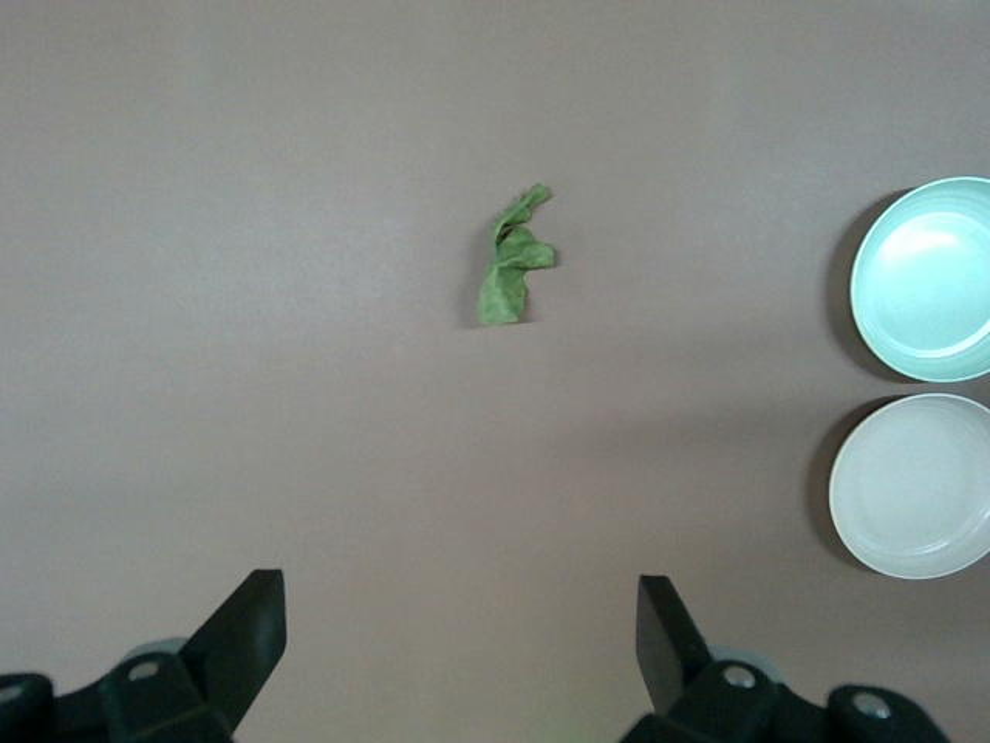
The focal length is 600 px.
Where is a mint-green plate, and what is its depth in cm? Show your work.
Position in the image: (919, 285)
Opposite edges: (920, 188), (920, 378)
Size in the image = 378 - 188 = 190 px
Real size ≈ 18.6 cm
Depth = focal length × real size / size in the image = 600 × 18.6 / 190 = 58.7 cm
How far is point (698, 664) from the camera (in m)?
0.114
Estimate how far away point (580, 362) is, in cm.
61.8
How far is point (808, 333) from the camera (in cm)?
61.1
